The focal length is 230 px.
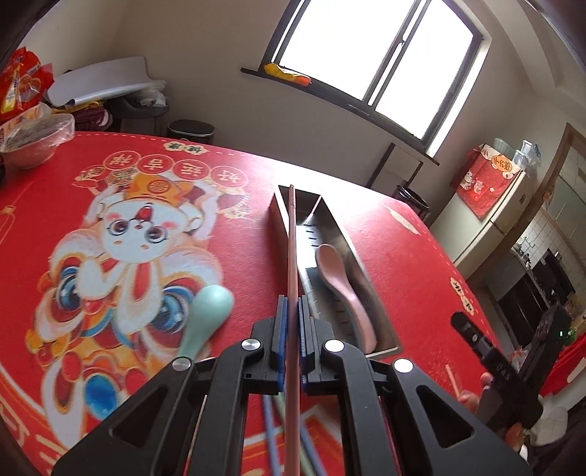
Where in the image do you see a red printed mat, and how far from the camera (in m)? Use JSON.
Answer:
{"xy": [110, 227], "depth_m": 0.211}

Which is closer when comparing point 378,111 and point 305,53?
point 305,53

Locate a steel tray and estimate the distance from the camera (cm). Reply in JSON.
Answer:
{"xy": [280, 209], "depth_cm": 30.3}

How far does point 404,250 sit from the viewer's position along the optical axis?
45.1 cm

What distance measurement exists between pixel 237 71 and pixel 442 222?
1.891m

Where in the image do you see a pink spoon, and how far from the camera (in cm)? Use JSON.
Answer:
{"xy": [339, 284], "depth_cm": 26.6}

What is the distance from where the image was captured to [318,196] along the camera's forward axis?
0.383 metres

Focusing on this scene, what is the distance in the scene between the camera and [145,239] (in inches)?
8.85

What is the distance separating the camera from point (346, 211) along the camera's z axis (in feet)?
1.547

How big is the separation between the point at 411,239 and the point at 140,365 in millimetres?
581

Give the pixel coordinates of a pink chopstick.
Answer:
[292,242]

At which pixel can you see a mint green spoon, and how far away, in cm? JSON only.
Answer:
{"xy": [207, 313], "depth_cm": 18.1}

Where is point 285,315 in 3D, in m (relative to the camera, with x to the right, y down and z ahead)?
(-0.003, 0.032, 0.098)

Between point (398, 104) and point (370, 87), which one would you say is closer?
point (370, 87)

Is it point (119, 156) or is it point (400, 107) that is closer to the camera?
point (119, 156)

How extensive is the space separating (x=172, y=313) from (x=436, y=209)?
2.209 m

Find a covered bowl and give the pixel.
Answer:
(35, 137)

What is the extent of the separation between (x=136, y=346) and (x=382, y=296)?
316 millimetres

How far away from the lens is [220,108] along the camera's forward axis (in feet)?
3.216

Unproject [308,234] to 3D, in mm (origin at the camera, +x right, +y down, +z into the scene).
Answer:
(27, -15, 353)

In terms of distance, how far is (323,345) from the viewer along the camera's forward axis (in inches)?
2.93

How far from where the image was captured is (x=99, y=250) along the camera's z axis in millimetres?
184

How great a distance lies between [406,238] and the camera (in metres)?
0.502
